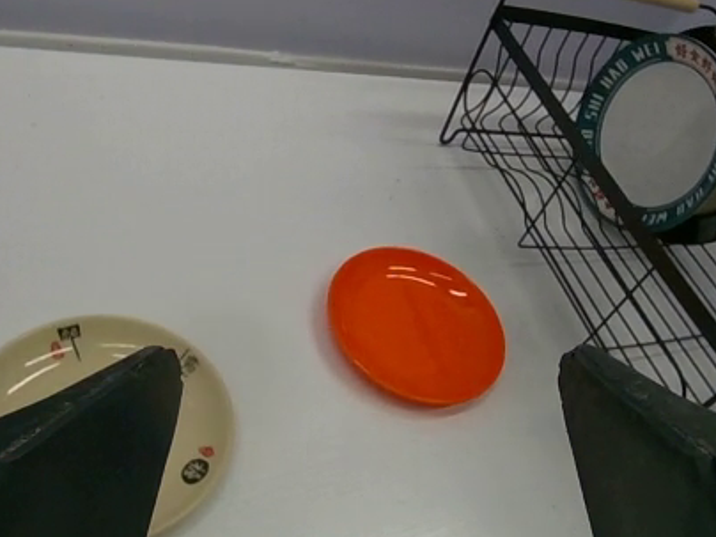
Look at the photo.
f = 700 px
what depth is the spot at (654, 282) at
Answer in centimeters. ~71.4 cm
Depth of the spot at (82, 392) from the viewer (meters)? ~0.115 m
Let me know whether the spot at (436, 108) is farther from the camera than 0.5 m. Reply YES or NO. YES
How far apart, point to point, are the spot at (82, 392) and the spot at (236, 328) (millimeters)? ~390 mm
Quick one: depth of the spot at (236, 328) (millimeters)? ~502 mm
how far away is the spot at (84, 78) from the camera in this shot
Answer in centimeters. ~62.3 cm
